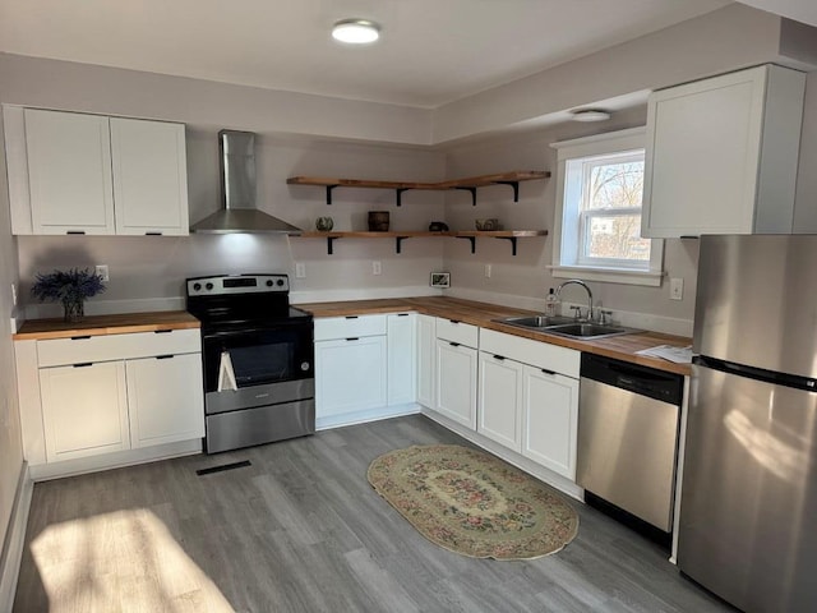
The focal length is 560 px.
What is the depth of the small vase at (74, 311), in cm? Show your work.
Edge pixels: (69, 298), (69, 322)
Actual span ≈ 15.0 cm
Span in the image = 322 − 298 = 24 px
Depth = focal length × actual span / span in the image = 560 × 15.0 / 24 = 350.0 cm
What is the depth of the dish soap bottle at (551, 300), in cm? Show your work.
Edge pixels: (553, 287), (552, 316)
Actual span ≈ 19.6 cm
Span in the image = √((553 − 552)² + (316 − 287)²) = 29 px
Depth = focal length × actual span / span in the image = 560 × 19.6 / 29 = 378.5 cm
